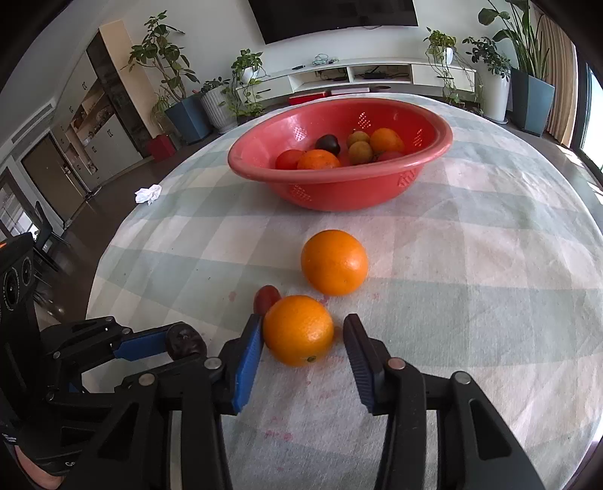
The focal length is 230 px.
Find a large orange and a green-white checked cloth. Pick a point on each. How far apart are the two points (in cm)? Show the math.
Large orange: at (298, 325), depth ≈ 10.4 cm
Green-white checked cloth: at (484, 279), depth ≈ 11.6 cm
Gap in the image plane ≈ 12.2 cm
Depth gap = 11.6 - 10.4 = 1.2 cm
Distance = sqrt(gap in the image plane^2 + depth gap^2) = sqrt(12.2^2 + 1.2^2) = 12.3 cm
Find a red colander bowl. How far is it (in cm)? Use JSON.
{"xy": [348, 187], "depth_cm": 13.7}
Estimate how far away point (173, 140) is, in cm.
218.7
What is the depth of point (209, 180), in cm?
28.9
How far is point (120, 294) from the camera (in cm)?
20.4
